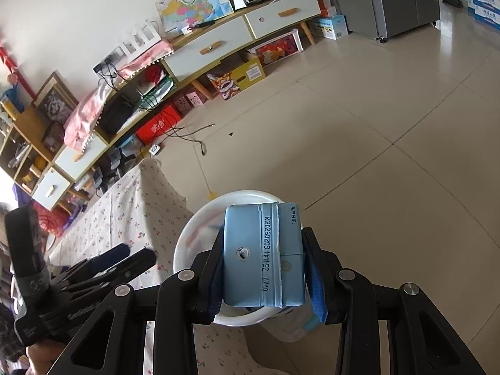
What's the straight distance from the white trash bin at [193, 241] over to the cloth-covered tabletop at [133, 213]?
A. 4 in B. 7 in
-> B.
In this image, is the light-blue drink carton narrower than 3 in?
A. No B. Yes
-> B.
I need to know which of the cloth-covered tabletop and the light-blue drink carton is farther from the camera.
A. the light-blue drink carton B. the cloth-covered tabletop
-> B.
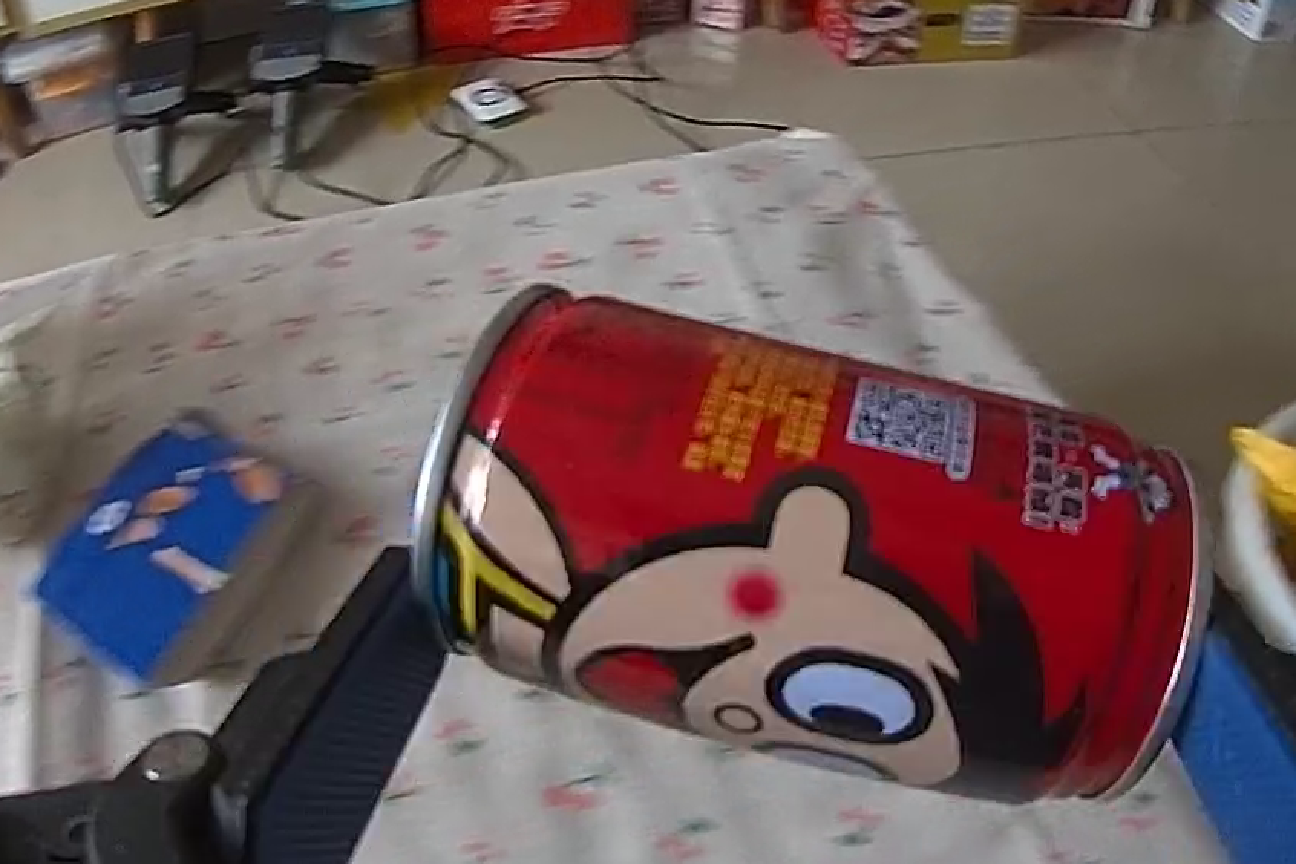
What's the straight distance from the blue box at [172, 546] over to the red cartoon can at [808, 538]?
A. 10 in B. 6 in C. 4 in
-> A.
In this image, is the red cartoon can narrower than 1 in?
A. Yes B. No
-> B.
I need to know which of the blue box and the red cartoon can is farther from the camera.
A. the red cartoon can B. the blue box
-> B.
